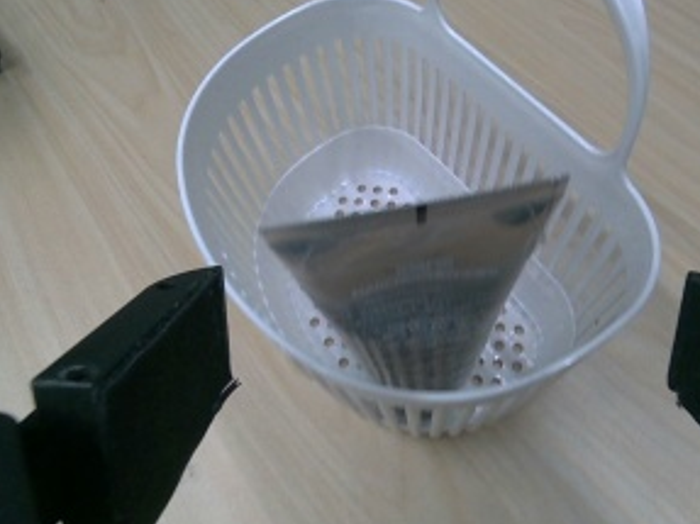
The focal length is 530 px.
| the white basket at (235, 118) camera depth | 8.0 inches. |
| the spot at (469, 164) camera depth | 8.8 inches. |
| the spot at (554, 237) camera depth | 7.7 inches. |
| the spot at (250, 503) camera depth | 8.7 inches. |
